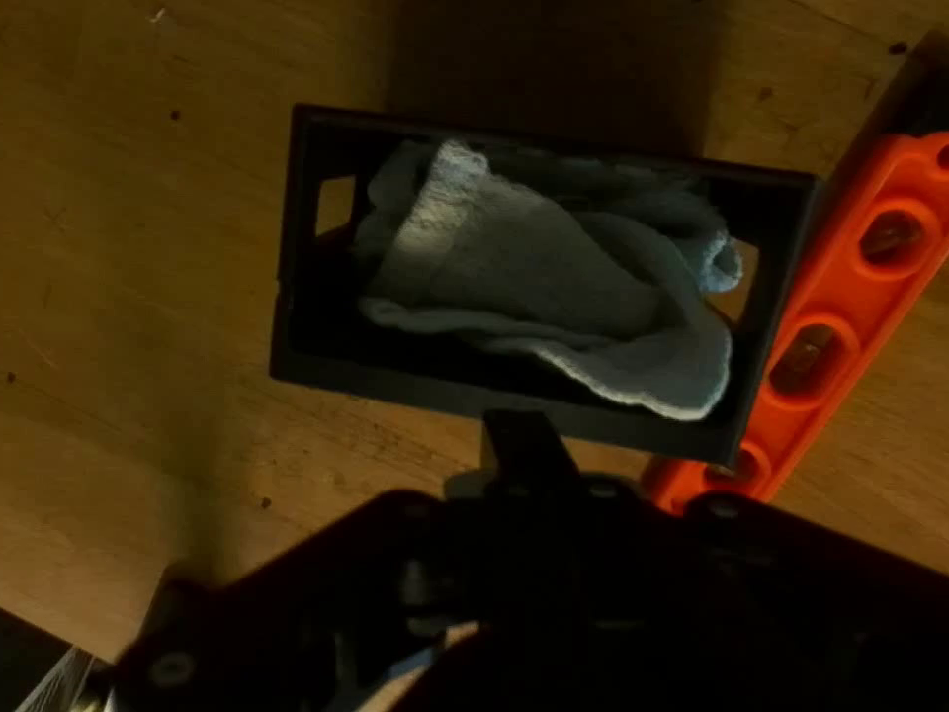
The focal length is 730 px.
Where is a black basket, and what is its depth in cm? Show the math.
Pixel: (340, 354)
Edges: (281, 251), (778, 320)
Size in the image = sqrt((778 - 281)^2 + (320 - 251)^2) = 502 px
Real size: about 13.4 cm
Depth = focal length * real size / size in the image = 730 * 13.4 / 502 = 19.5 cm
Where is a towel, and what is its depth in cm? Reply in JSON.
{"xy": [547, 255], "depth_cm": 21.9}
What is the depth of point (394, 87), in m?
0.313
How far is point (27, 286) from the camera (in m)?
0.376
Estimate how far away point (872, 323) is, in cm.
29.2
